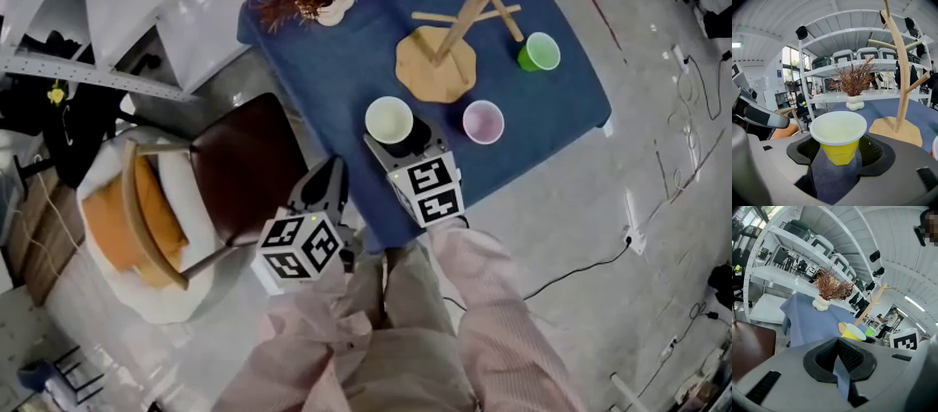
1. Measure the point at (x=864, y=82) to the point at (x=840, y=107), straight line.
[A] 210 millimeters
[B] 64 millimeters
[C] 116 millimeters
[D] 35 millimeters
A
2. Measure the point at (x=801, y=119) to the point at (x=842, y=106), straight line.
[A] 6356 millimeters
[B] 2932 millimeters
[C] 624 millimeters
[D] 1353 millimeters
D
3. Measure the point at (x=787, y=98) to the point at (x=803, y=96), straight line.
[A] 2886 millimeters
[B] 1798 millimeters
A
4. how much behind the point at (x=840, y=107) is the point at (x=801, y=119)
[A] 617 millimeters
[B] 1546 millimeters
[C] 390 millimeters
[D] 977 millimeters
D
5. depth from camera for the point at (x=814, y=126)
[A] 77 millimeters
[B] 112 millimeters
A
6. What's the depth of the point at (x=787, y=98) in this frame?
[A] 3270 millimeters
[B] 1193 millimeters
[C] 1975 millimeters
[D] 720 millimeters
A
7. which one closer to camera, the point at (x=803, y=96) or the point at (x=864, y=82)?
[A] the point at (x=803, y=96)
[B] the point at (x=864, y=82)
B
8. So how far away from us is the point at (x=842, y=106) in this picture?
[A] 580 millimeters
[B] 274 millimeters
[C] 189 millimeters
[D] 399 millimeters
D
